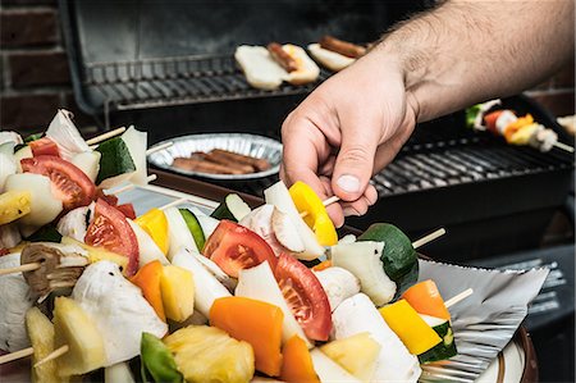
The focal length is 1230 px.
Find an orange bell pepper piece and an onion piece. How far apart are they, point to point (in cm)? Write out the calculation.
Orange bell pepper piece: at (252, 328), depth ≈ 80.8 cm
Onion piece: at (301, 227), depth ≈ 92.9 cm
Gap in the image plane ≈ 7.1 cm
Depth gap = 92.9 - 80.8 = 12.1 cm
Straight-line distance = sqrt(gap in the image plane^2 + depth gap^2) = sqrt(7.1^2 + 12.1^2) = 14.0 cm
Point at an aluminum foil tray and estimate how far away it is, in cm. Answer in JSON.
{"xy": [219, 142], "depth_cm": 171.8}
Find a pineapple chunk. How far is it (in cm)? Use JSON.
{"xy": [76, 340], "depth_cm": 77.7}
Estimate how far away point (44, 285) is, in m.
0.800
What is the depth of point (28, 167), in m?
0.922
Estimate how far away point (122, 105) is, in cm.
158.4
